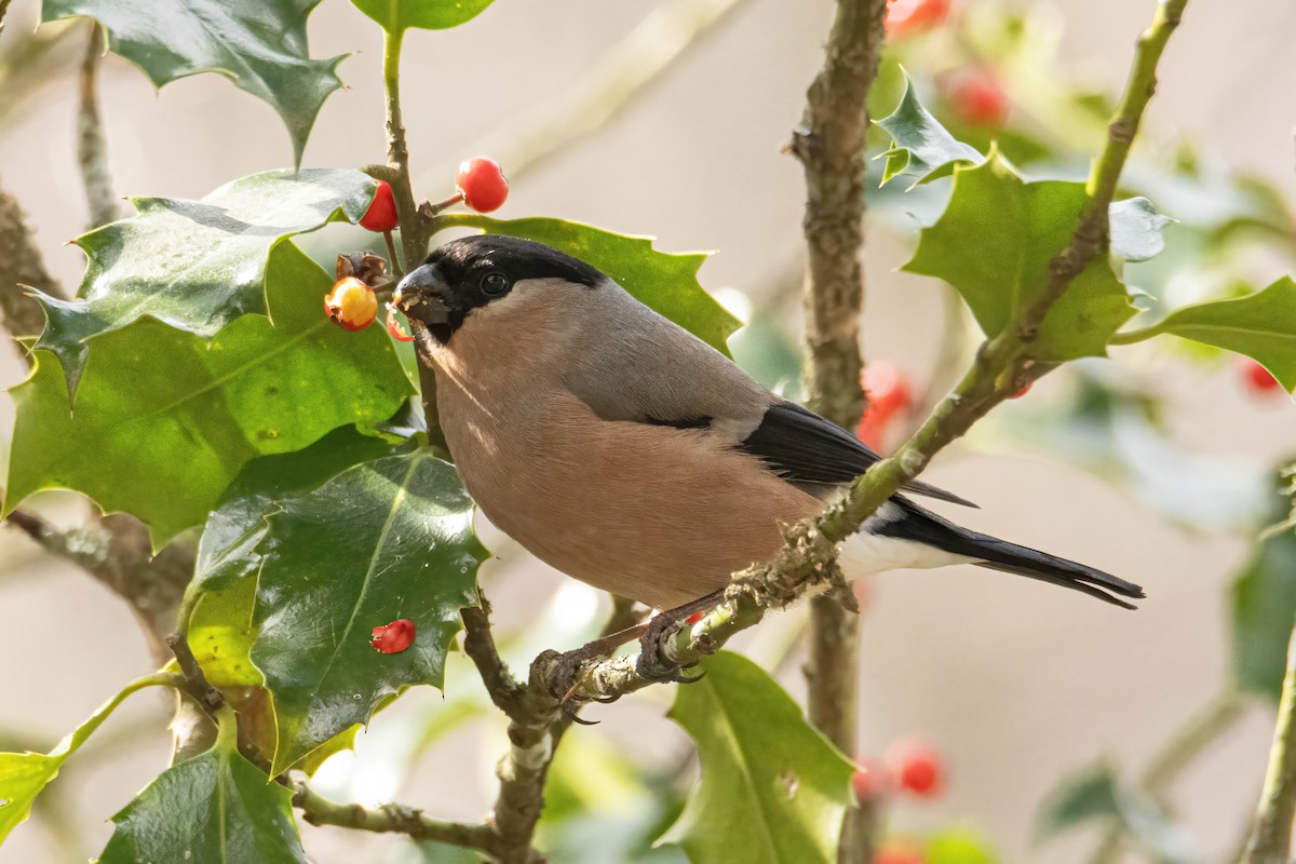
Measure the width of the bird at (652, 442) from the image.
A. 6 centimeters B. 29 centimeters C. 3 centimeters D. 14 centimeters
A.
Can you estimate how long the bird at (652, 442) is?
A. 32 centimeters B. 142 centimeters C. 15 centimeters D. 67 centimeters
C.
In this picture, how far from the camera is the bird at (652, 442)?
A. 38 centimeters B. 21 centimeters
A.
